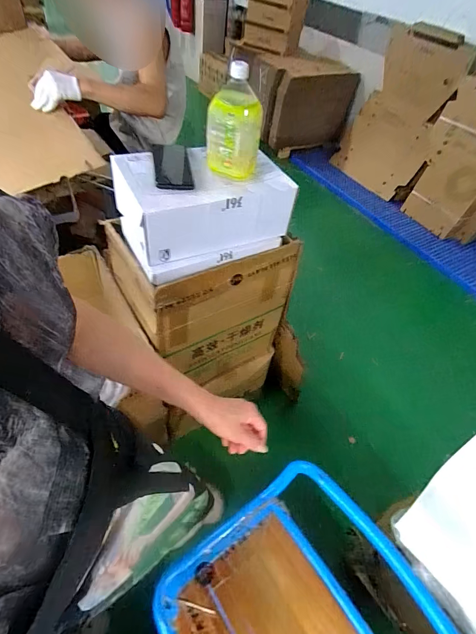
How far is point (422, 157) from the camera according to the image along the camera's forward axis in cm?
211.6

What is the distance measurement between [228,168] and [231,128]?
8.6cm

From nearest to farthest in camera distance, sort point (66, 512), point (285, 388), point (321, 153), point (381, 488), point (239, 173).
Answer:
point (66, 512)
point (239, 173)
point (285, 388)
point (381, 488)
point (321, 153)

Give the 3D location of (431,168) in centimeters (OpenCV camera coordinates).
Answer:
(119.3, -91.9, 205.7)

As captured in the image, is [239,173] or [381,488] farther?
[381,488]

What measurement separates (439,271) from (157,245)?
203.3 cm

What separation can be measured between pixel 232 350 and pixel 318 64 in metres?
2.038

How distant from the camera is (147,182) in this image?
0.670m

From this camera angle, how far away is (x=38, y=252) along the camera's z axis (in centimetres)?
21.4

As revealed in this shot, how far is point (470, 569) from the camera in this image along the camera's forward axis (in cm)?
73.2

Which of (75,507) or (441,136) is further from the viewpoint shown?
(441,136)

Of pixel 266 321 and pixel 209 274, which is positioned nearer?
pixel 209 274

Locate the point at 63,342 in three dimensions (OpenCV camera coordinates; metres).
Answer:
(-0.120, 0.017, 0.231)

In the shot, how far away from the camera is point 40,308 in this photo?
220 mm

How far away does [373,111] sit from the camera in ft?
7.511

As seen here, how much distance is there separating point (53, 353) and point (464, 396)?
1884 mm

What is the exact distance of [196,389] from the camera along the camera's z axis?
45.2 centimetres

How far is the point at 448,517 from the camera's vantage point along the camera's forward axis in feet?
2.510

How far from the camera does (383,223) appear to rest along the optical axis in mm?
2252

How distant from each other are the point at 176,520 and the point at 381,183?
260.6cm

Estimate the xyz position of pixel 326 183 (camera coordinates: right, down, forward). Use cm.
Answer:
(63.8, -96.4, 240.8)

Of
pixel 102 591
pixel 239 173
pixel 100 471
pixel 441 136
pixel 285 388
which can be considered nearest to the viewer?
pixel 100 471

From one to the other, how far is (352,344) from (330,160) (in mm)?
1417
